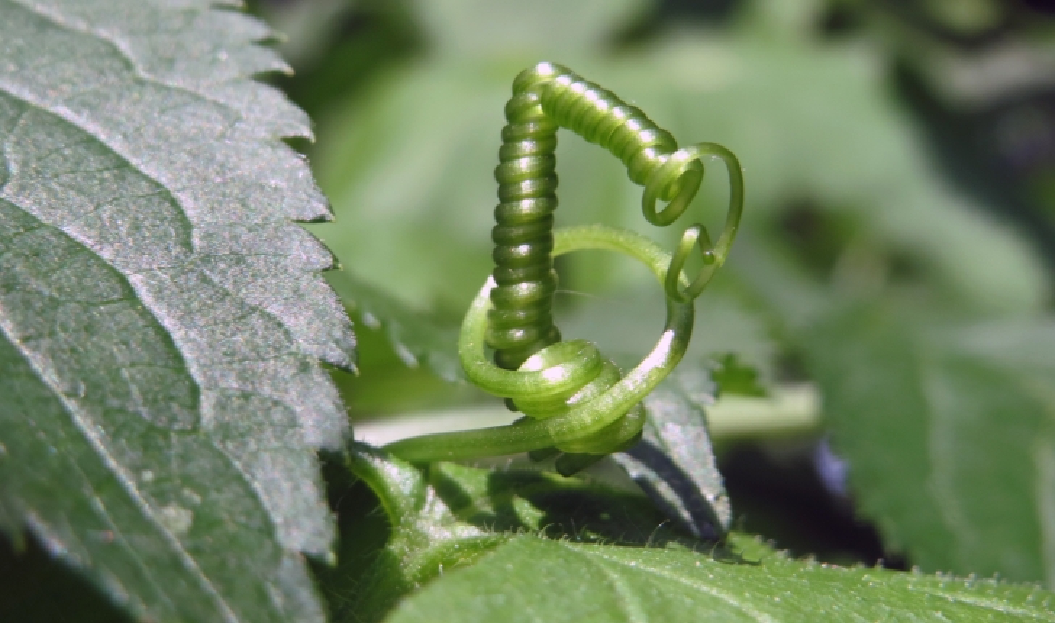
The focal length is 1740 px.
Need depth of the ribbed tendril segment at (526, 277) from the camera. In metres, please.
0.102 m
Need depth of the small green leaf in background at (680, 457) from the camera. In metres, please.
0.110 m
Need depth of the surface at (545, 409) from the camera. In metres, please.
0.100 m
Need depth of the surface at (871, 507) from the camera. In metres, please.
0.147 m
Need depth of the surface at (307, 435) from the camera. In metres, please.
0.094 m
Need depth of the surface at (89, 61) from the camera. In metres, please.
0.114 m
If you stretched a string from the small green leaf in background at (680, 457) straight to the surface at (871, 507), how long would it be? In metres, please.
0.043 m
